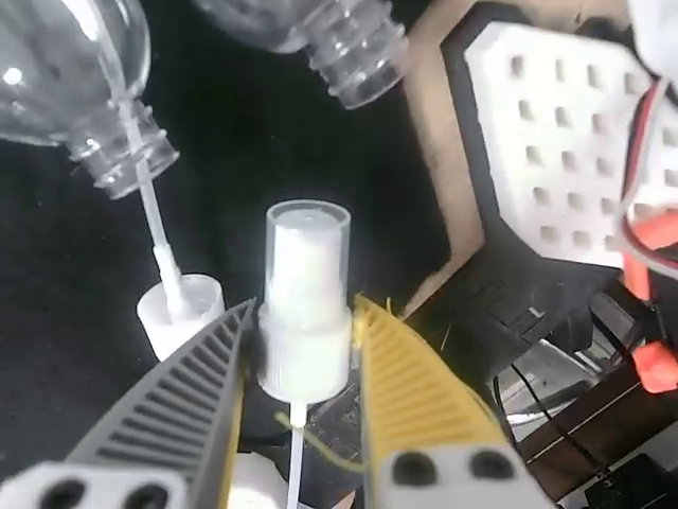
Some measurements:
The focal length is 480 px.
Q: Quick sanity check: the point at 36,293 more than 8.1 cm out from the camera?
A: yes
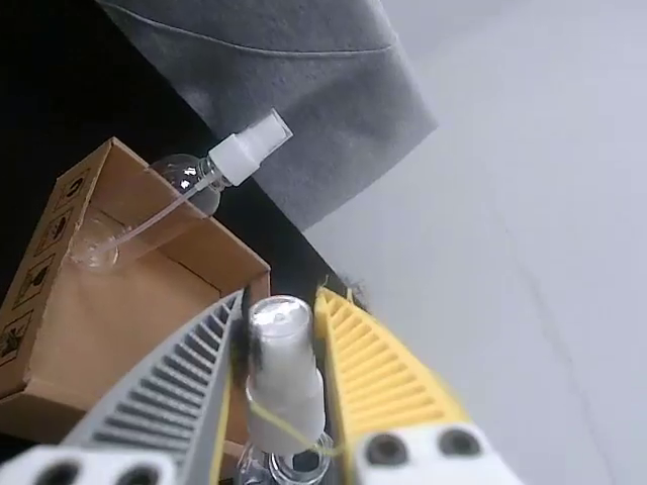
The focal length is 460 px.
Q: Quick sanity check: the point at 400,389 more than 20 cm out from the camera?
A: no
